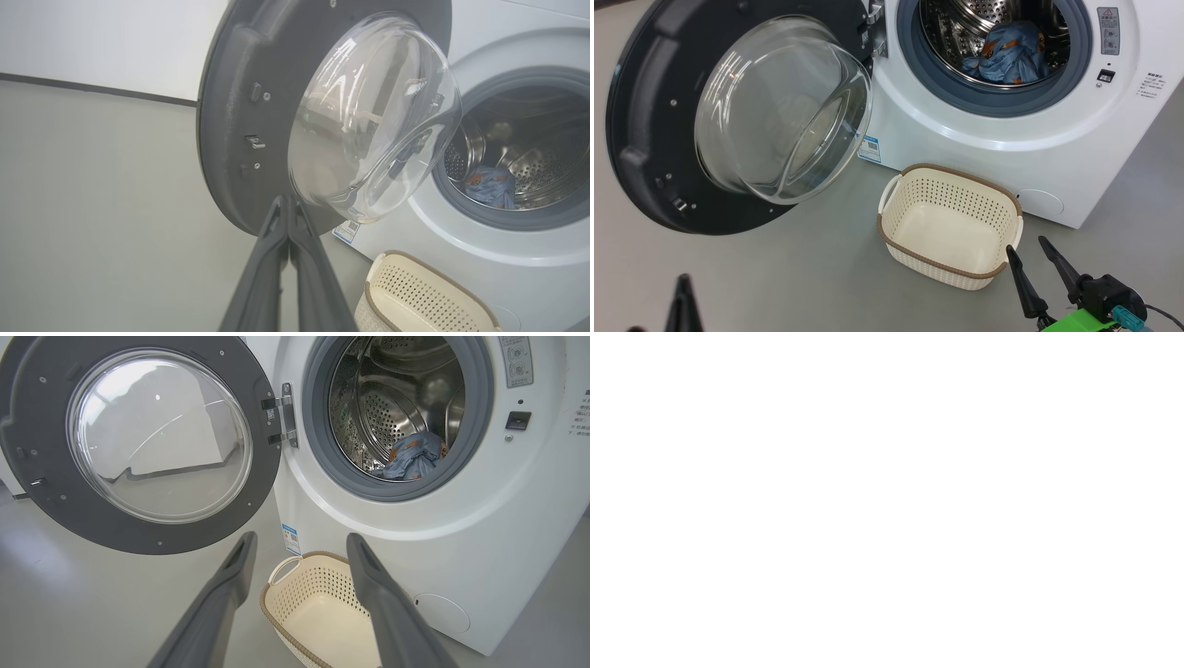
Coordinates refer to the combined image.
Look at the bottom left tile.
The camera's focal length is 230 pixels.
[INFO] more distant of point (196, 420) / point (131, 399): point (196, 420)
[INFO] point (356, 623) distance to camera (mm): 532
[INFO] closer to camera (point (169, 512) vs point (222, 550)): point (169, 512)
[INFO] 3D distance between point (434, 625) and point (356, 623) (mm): 166
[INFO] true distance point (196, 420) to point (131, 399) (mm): 98
